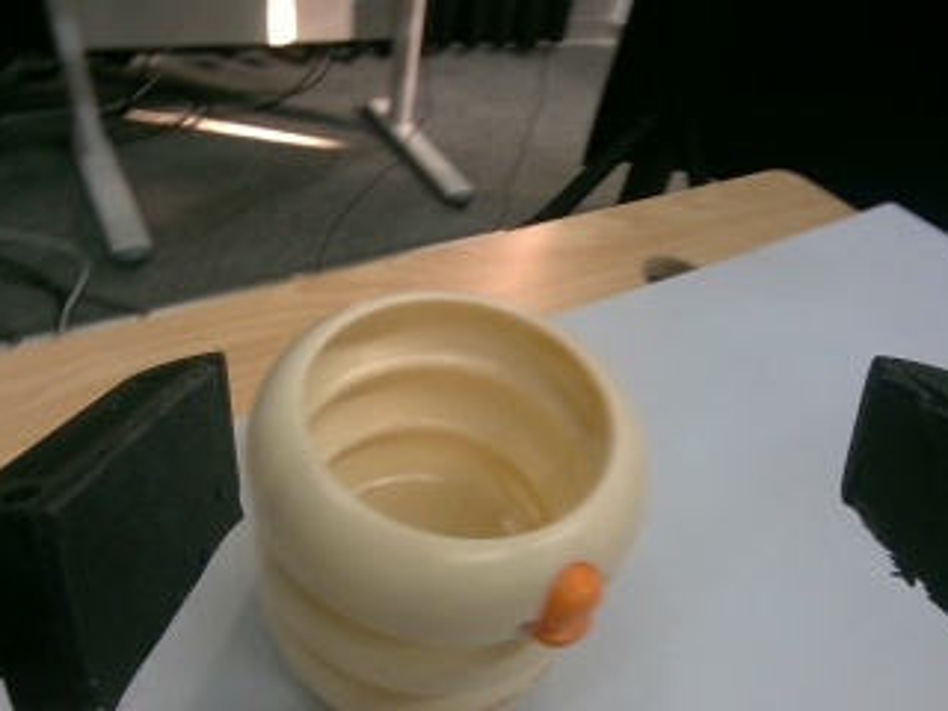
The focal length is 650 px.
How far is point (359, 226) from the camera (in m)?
1.46
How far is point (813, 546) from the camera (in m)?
0.27
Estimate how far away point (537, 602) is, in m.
0.14
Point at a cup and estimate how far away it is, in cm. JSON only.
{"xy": [445, 445], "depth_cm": 22.0}
